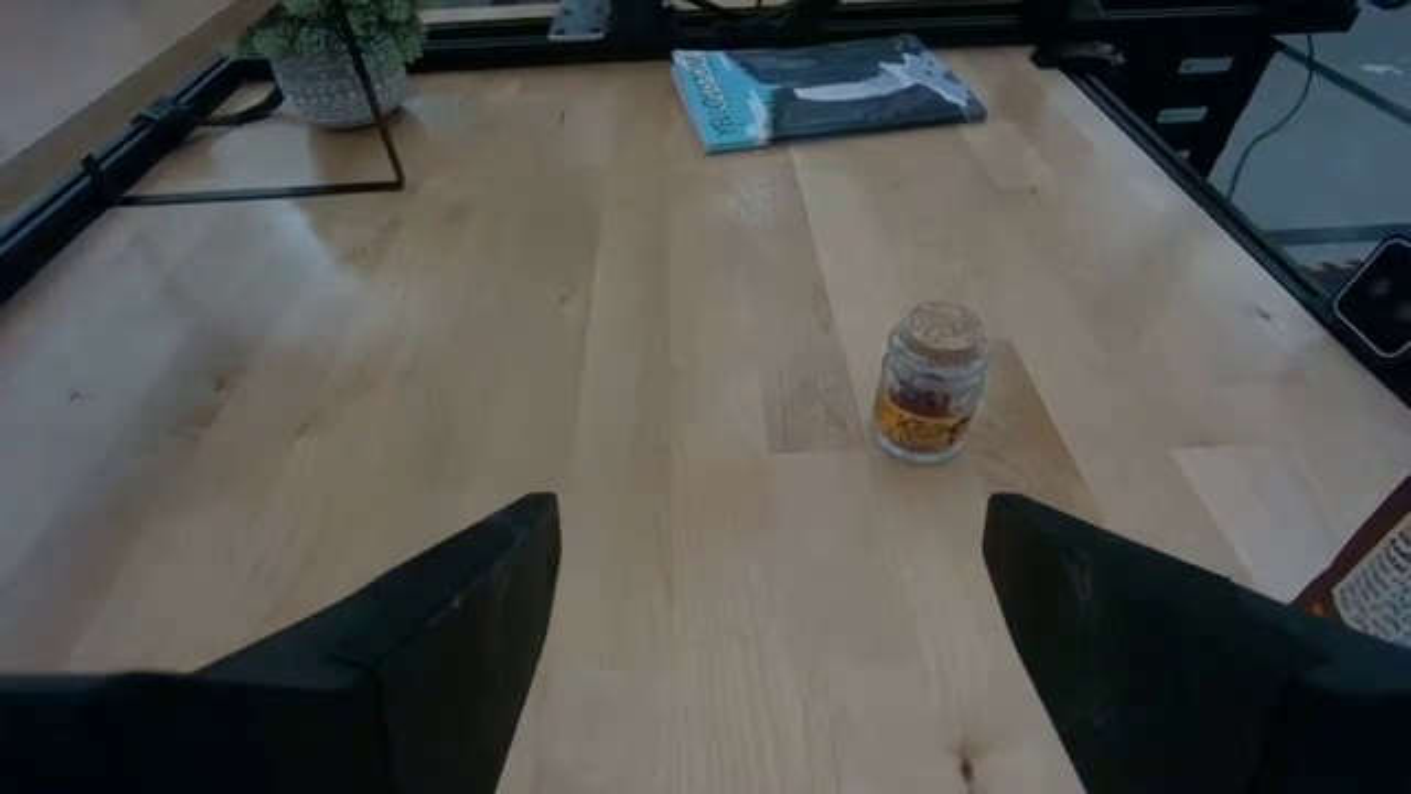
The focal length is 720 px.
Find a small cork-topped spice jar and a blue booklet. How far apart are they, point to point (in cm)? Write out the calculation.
Small cork-topped spice jar: pixel (938, 345), depth ≈ 26.7 cm
Blue booklet: pixel (761, 95), depth ≈ 55.1 cm
Offset across the image ≈ 22.2 cm
Depth offset = 55.1 - 26.7 = 28.4 cm
Distance = √(offset across the image² + depth offset²) = √(22.2² + 28.4²) = 36.0 cm
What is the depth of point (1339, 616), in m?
0.19
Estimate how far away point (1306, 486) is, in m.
0.28
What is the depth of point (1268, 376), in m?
0.33
